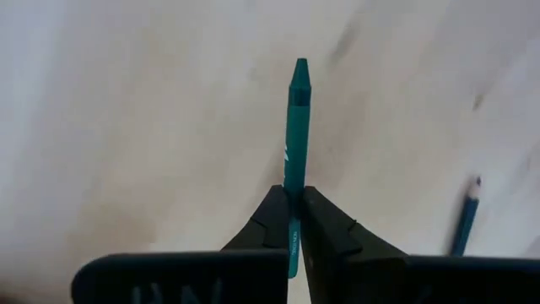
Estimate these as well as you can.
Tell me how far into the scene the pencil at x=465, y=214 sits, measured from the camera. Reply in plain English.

The depth is 18.2 cm.

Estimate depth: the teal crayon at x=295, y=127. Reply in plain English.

9.0 cm or so.

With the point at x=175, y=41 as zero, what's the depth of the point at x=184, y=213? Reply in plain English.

It's 2.9 cm farther away.

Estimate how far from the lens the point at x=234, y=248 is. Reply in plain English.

I'd say 6.1 cm.

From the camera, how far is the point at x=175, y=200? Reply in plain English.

About 18.1 cm.

